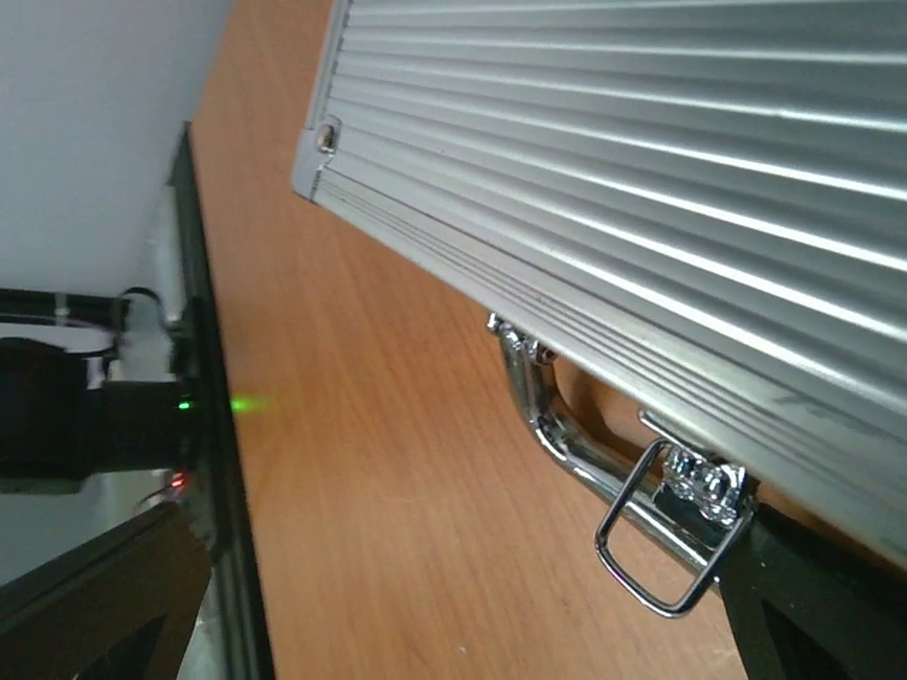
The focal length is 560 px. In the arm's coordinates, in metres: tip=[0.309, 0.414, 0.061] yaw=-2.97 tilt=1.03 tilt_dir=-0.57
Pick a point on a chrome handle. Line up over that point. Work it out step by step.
Chrome handle: at (634, 495)
Spot straight below the gripper: (606, 514)
Error right in the image ≈ 0.013 m
Error up in the image ≈ 0.006 m
Image right, in the arm's axes = (cos(yaw), sin(yaw)) = (cos(-2.97), sin(-2.97)) = (-0.985, -0.171)
Image up, in the arm's axes = (-sin(yaw), cos(yaw)) = (0.171, -0.985)
Move = error right × image right + error up × image up = 0.013 × (-0.985, -0.171) + 0.006 × (0.171, -0.985) = (-0.012, -0.008) m
Target = tip + move = (0.309, 0.414) + (-0.012, -0.008) = (0.297, 0.406) m
Length of the move = √((-0.012)² + (-0.008)²) = 0.014 m
Lined up before moving (within 0.02 m)? 0.014 < 0.02, so yes
